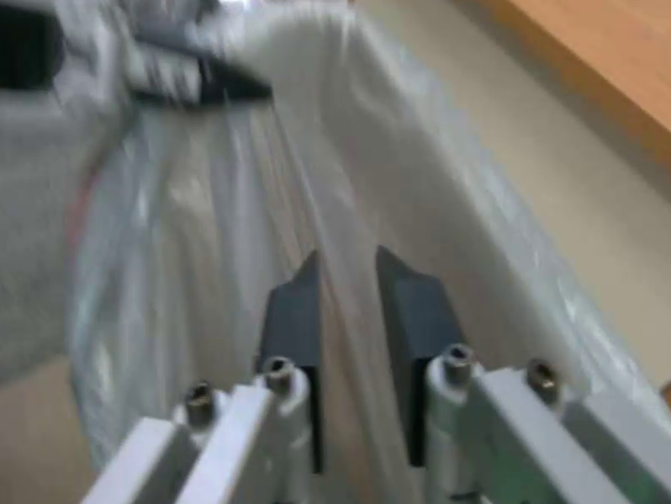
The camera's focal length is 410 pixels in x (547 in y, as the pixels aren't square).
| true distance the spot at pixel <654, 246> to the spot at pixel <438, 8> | 212 millimeters |
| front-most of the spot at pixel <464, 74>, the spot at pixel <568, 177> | The spot at pixel <568, 177> |
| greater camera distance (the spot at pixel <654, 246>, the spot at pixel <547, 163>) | The spot at pixel <547, 163> |
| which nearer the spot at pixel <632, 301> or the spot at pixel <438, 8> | The spot at pixel <632, 301> |
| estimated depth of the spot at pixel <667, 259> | 269 millimeters |
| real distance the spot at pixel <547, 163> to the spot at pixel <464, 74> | 90 millimeters |
